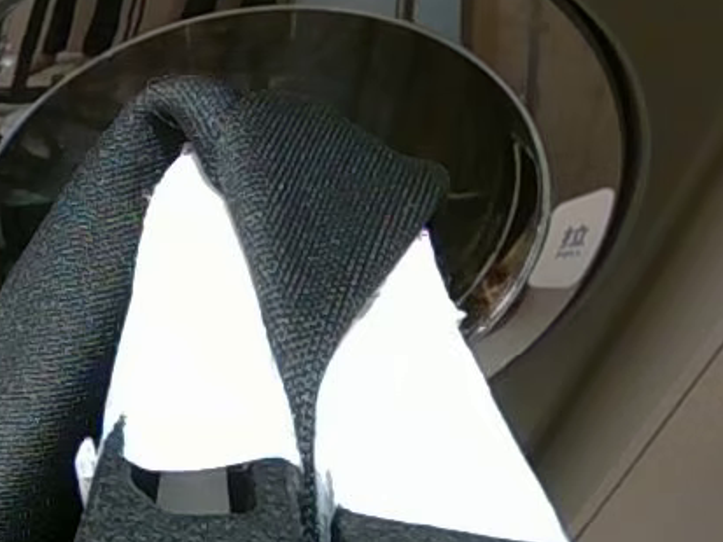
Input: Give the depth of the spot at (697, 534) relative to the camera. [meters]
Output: About 1.277 meters.
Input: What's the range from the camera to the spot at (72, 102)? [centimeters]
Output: About 69.7 centimeters.
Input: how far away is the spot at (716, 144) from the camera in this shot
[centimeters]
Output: About 85.9 centimeters.
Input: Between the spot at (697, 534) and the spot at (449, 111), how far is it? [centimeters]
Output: About 68.9 centimeters.
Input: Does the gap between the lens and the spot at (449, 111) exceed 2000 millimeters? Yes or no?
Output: No.
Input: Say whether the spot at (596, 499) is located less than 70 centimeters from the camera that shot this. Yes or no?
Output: No.
